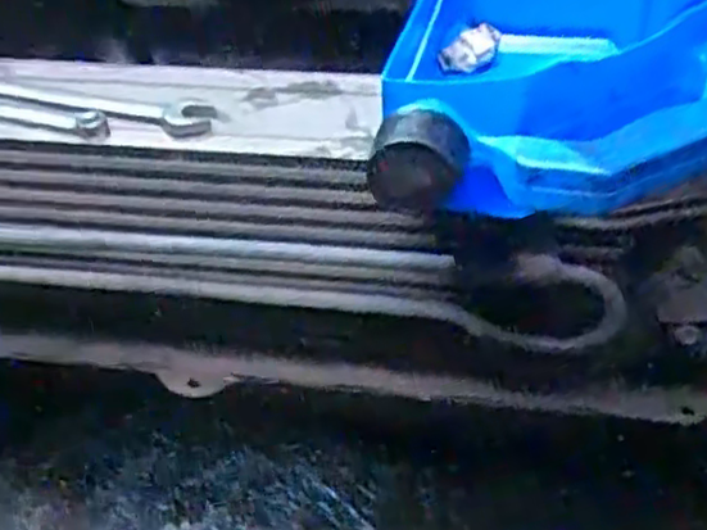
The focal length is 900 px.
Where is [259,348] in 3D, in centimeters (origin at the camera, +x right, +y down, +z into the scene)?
(-5.7, 5.0, 54.4)

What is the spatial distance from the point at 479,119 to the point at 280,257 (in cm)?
15.4

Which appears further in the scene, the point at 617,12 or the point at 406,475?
the point at 406,475

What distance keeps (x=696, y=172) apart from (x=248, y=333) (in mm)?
256

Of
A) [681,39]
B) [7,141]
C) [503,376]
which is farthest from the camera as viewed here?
[503,376]

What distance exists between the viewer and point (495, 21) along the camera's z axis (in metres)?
0.544

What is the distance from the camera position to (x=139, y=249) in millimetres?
505

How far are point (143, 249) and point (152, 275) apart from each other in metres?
0.016

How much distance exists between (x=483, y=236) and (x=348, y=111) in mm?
108

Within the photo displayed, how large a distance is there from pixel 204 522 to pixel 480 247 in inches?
19.92

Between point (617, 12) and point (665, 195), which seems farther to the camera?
point (617, 12)

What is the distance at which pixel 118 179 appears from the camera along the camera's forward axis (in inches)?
19.27

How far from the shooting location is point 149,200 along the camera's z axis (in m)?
0.494

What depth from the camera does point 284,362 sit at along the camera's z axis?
55.2 centimetres

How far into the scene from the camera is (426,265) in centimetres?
49.5

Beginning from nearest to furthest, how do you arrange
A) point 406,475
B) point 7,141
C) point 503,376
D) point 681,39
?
point 681,39 → point 7,141 → point 503,376 → point 406,475

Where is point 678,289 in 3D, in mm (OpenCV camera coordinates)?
(170, 13, 492)

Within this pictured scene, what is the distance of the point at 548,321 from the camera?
0.508 meters

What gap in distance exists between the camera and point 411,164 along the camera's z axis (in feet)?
1.279

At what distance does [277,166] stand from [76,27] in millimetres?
335

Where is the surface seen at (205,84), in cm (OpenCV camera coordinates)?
(-8.6, -10.6, 52.2)

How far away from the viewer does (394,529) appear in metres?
0.872
